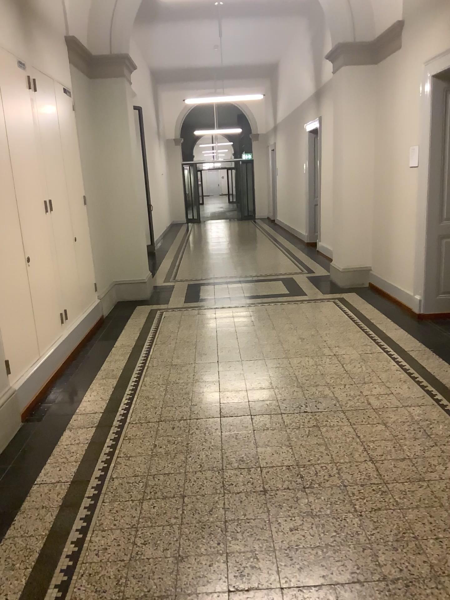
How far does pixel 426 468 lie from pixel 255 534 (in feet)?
3.25

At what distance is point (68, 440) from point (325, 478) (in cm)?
154

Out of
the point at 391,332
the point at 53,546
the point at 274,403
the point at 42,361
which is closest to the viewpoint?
the point at 53,546

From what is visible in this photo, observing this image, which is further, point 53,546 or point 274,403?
point 274,403

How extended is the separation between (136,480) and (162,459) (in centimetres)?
22

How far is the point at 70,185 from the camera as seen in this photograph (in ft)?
16.2

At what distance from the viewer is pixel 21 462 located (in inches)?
112

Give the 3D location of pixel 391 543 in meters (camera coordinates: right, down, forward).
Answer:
(0.69, 1.03, 2.06)

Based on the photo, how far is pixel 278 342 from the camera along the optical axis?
14.9ft

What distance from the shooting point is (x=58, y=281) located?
174 inches

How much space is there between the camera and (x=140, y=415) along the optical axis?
3.31 meters

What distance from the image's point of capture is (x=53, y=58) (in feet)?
15.3

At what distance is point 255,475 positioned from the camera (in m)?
2.57

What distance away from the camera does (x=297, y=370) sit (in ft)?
12.8

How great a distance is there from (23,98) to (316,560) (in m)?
3.51

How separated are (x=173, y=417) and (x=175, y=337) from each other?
1553 millimetres

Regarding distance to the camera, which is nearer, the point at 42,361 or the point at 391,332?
the point at 42,361

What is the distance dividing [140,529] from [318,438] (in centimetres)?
116

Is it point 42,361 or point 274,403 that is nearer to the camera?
point 274,403

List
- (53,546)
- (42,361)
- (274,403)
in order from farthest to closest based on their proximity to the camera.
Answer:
(42,361)
(274,403)
(53,546)

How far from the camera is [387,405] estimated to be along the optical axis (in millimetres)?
3242

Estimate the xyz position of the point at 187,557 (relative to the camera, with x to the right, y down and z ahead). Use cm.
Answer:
(-15, 108, 204)

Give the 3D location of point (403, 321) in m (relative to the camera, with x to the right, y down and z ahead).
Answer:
(1.78, 0.28, 4.95)
